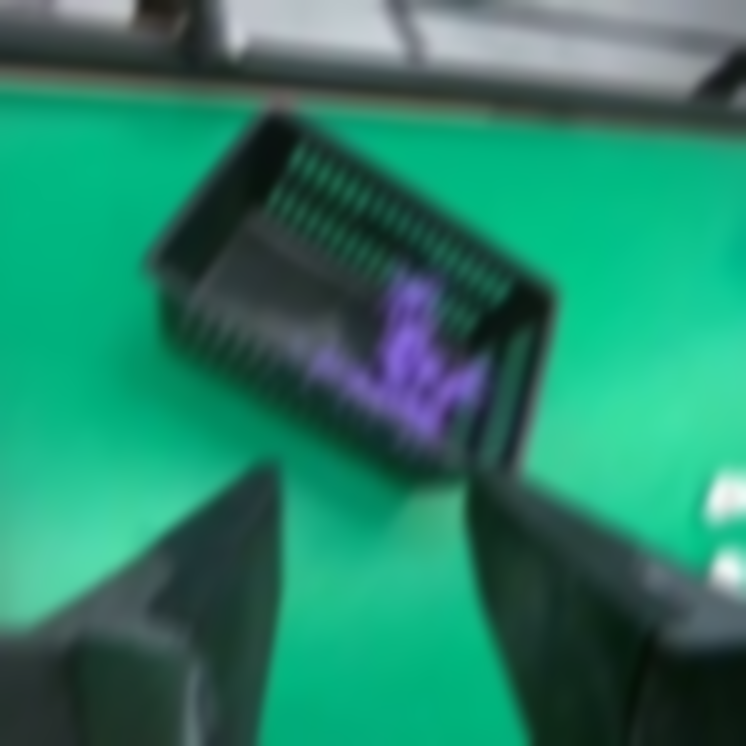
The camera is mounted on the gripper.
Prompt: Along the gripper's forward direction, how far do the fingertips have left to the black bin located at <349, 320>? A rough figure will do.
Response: The black bin located at <349, 320>: 20 cm.

